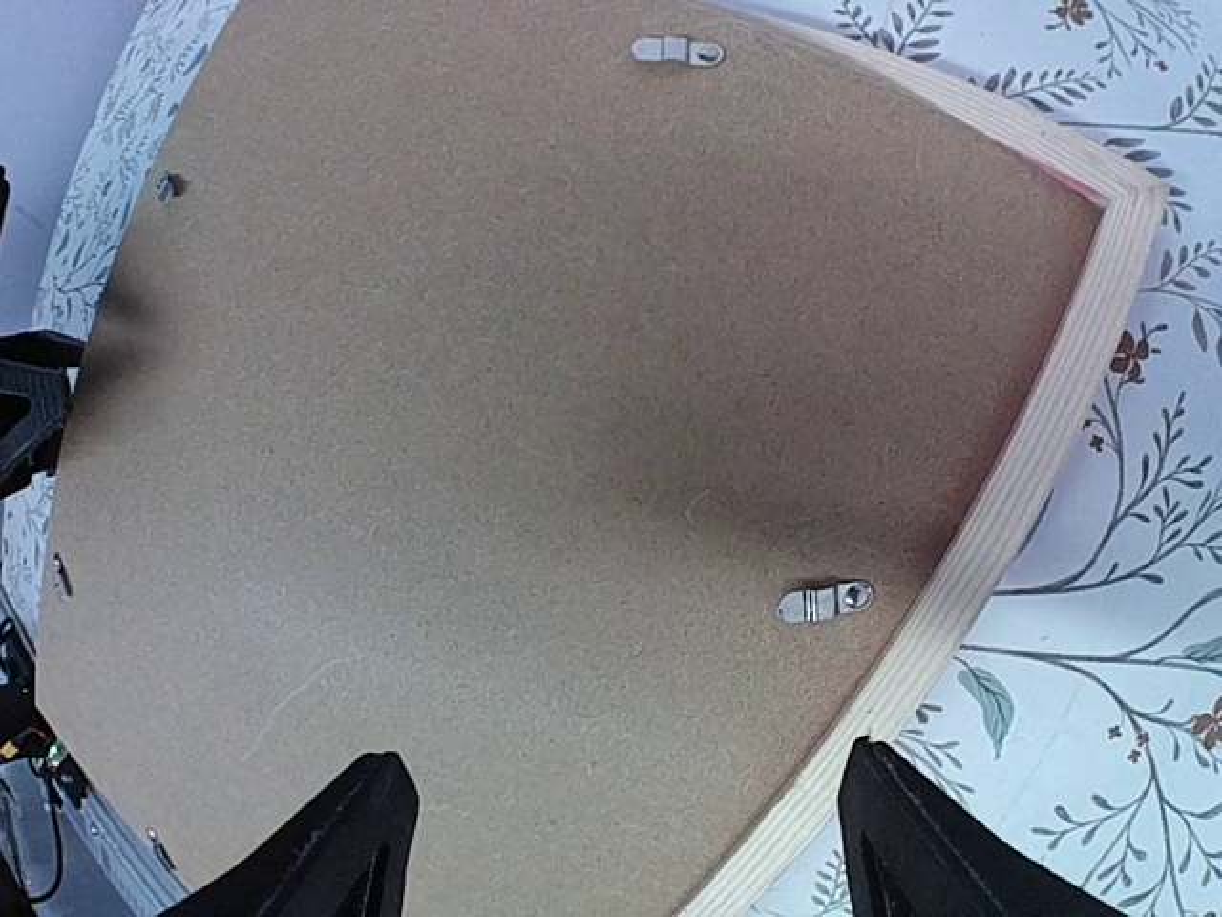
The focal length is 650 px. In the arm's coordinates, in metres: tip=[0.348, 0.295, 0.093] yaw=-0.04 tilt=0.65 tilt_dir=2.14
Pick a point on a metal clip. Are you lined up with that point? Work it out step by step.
Metal clip: pixel (659, 48)
Where the gripper would land if lowered straight down: (729, 681)
Gap right in the picture ~ -0.007 m
Gap up in the picture ~ 0.171 m
Picture right, in the arm's axes = (cos(yaw), sin(yaw)) = (cos(-0.04), sin(-0.04)) = (0.999, -0.040)
Picture up, in the arm's axes = (-sin(yaw), cos(yaw)) = (0.040, 0.999)
Move = gap right * picture right + gap up * picture up = -0.007 * (0.999, -0.040) + 0.171 * (0.040, 0.999) = (0.000, 0.171) m
New position = tip + move = (0.348, 0.295) + (0.000, 0.171) = (0.348, 0.466) m
Distance to move = sqrt(0.000**2 + 0.171**2) = 0.171 m
Lined up (within 0.02 m)? 0.171 >= 0.02, so no
